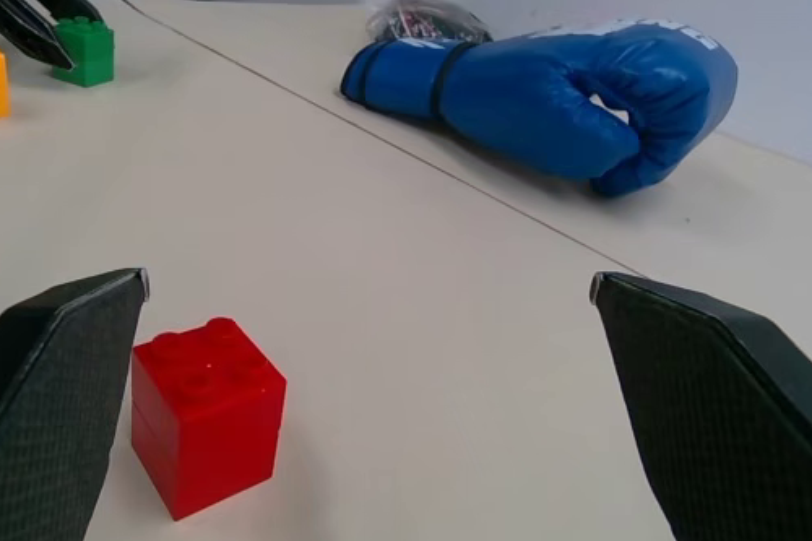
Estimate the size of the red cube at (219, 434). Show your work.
Actual size ~ 4.8 cm
Opposite edges: (172, 332), (245, 490)
Apparent size = sqrt((245 - 172)**2 + (490 - 332)**2) = 174 px
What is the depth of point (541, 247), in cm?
34.1
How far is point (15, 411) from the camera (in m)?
0.06
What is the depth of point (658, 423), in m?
0.08
